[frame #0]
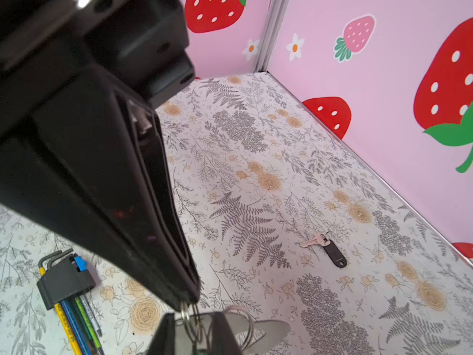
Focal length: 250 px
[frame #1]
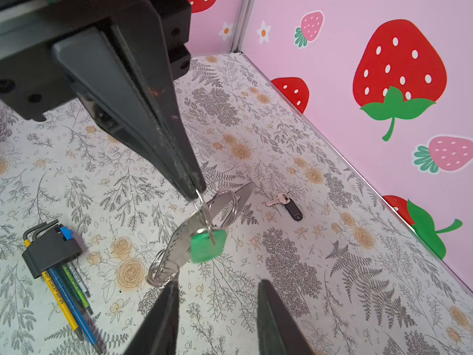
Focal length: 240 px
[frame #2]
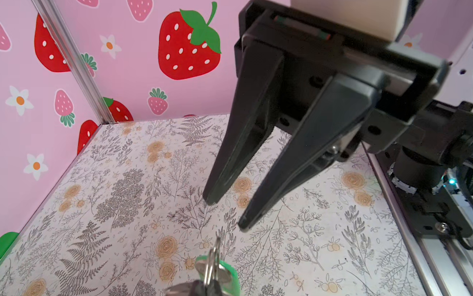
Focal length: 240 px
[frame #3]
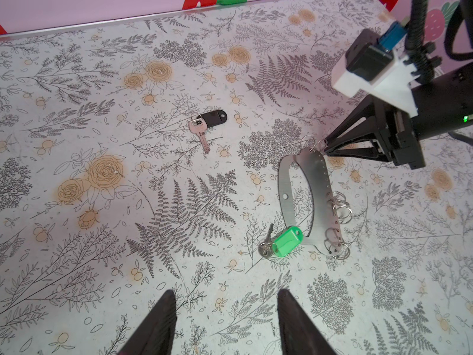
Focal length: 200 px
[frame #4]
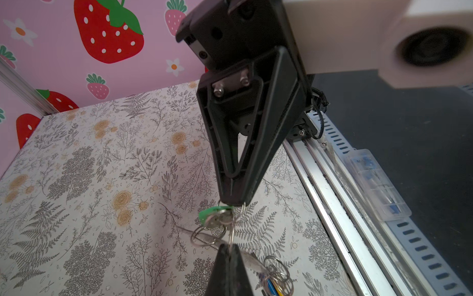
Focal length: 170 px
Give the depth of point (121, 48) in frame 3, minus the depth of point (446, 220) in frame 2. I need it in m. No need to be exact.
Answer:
-0.07 meters
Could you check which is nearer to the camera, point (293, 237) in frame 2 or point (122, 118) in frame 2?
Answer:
Point (293, 237) in frame 2
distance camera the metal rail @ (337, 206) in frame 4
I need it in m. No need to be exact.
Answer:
About 0.31 meters
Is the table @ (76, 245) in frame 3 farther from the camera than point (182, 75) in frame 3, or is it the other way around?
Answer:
Point (182, 75) in frame 3
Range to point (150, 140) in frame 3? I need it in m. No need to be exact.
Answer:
About 0.27 meters
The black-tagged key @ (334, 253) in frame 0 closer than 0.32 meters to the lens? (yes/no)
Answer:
No
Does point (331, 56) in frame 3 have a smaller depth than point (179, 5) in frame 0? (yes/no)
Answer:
No
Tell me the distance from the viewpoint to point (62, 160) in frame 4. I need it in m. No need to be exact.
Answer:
About 0.43 meters
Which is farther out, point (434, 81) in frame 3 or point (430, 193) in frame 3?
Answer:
Point (430, 193) in frame 3
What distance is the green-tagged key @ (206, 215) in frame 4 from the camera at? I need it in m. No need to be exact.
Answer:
About 0.10 meters
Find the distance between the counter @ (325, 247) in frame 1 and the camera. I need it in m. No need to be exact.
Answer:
About 0.46 meters
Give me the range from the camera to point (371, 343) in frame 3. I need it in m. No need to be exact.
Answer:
About 0.24 meters
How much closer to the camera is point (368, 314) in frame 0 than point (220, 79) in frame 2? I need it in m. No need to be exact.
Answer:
0.31 meters
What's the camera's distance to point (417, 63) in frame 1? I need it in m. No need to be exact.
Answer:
About 0.48 meters
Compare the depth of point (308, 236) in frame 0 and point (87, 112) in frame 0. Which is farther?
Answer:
Point (308, 236) in frame 0
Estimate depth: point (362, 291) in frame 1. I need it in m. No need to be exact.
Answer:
About 0.44 meters
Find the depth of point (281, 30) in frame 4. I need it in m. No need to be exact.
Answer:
About 0.09 meters
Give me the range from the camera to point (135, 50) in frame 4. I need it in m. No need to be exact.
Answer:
About 0.55 meters
